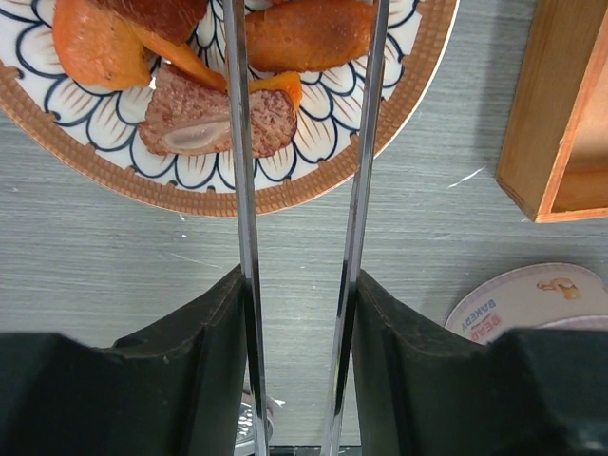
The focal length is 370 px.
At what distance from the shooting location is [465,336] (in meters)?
0.29

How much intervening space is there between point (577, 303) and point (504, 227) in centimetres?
7.0

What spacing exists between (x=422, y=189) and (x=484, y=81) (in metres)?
0.07

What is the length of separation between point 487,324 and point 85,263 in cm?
29.9

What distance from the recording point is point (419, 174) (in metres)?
0.24

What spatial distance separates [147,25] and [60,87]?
2.48 inches

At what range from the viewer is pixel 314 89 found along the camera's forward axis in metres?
0.19

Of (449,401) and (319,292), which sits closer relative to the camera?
(449,401)

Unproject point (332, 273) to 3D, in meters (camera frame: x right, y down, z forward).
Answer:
(0.021, 0.033, 0.284)

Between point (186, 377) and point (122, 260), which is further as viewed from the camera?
point (122, 260)

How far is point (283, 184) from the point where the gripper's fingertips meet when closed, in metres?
0.07

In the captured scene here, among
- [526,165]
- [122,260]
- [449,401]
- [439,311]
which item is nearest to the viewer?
[449,401]

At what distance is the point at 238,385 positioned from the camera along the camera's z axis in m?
0.11

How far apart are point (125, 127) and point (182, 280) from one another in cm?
12.9

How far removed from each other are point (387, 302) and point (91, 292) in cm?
26.4

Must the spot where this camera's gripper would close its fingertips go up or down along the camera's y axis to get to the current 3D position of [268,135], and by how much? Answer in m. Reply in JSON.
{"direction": "up", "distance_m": 0.062}

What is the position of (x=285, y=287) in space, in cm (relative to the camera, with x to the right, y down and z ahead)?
(-1.5, 4.5, 29.1)

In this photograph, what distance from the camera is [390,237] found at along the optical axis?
0.27 metres

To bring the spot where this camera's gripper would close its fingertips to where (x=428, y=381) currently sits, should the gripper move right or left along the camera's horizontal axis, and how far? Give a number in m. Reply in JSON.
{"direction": "right", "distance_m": 0.019}

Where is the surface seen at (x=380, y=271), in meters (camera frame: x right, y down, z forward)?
(0.058, 0.032, 0.284)

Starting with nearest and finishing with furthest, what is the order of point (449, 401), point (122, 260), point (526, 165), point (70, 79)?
point (449, 401) < point (70, 79) < point (526, 165) < point (122, 260)

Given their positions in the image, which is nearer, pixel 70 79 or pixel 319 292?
pixel 70 79

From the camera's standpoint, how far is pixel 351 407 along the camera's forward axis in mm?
405

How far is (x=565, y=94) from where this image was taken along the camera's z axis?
6.63 inches

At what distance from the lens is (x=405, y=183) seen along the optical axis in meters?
0.24

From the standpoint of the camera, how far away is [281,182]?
0.661 feet

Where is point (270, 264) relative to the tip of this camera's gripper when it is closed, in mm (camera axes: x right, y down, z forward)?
(-23, 9, 127)
